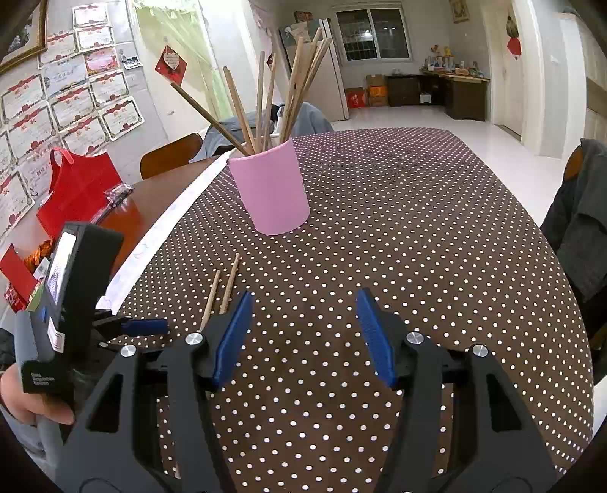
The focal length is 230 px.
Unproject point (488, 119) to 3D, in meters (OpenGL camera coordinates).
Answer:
(2.781, 1.732, -2.401)

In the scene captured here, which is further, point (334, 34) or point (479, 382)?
point (334, 34)

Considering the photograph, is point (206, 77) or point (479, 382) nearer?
point (479, 382)

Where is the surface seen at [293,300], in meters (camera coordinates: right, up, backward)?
(-0.010, -0.062, -0.217)

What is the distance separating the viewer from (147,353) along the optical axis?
0.219 ft

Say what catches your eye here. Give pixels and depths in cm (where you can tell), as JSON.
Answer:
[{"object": "cup", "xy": [271, 193], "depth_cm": 25.6}, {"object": "red bag", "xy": [76, 190]}, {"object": "chopsticks", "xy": [230, 283], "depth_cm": 24.4}, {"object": "grey jacket", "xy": [581, 212]}]

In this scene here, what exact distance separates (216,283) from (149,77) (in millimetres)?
1587

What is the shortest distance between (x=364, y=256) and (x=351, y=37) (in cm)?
476.2

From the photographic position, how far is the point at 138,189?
0.688 m

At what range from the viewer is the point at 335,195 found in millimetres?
339

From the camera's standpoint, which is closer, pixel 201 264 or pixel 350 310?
pixel 350 310

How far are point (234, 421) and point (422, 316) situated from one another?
0.175m

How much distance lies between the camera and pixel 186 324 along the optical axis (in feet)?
0.708

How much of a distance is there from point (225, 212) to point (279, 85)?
8.689 feet

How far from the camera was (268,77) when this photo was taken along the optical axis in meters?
1.952

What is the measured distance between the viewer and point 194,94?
1580 millimetres

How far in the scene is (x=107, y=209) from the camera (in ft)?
2.106

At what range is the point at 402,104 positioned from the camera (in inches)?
138.22
